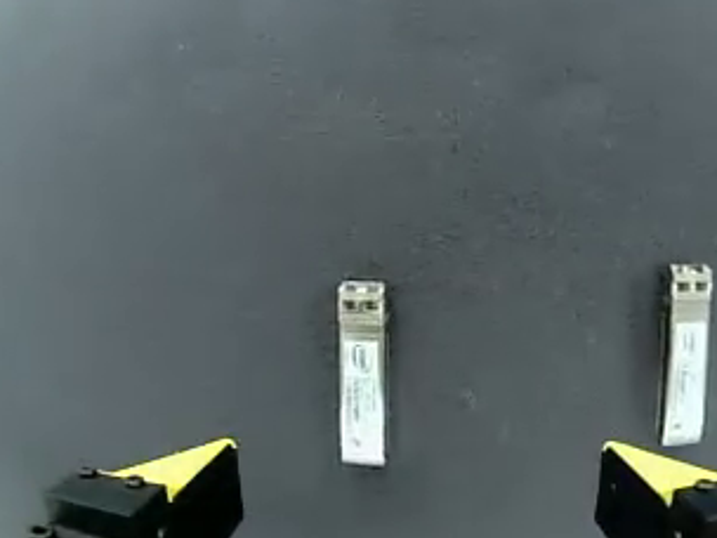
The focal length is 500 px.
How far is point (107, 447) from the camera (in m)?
0.160
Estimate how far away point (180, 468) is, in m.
0.087
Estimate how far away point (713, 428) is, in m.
0.137
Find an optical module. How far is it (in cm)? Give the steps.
Pixel: (364, 374)
Endpoints: (362, 281), (362, 466)
Apparent span = 466 - 281 = 185 px
Physical span ~ 5.8 cm
Distance from the camera = focal length * physical span / apparent span = 500 * 5.8 / 185 = 15.7 cm
